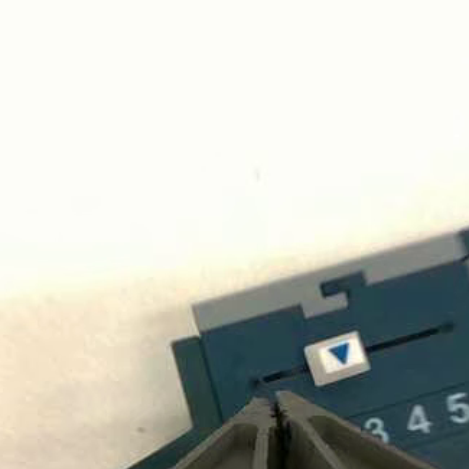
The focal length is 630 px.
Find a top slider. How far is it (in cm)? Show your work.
Location: (338, 357)
Opposite edges: (308, 367), (364, 349)
Size in the image = sqrt((364 - 308)^2 + (367 - 349)^2) = 59 px
Real size ≈ 2.1 cm
Distance from the camera = focal length * real size / size in the image = 630 * 2.1 / 59 = 22.4 cm
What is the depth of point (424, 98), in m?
0.328
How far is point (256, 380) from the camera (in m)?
0.219
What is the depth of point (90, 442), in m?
0.304
